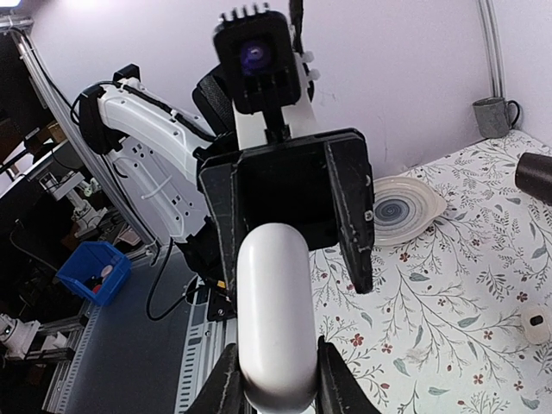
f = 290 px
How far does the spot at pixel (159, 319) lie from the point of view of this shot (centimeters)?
It's about 56.0 centimeters away.
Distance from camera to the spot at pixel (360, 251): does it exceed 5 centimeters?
yep
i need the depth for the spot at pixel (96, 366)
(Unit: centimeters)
It's 50.7 centimeters away.
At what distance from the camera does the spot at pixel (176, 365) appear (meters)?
About 0.449 meters from the camera.
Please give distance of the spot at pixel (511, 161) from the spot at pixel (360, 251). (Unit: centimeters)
About 62.6 centimeters apart.
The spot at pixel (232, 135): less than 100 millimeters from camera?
nope
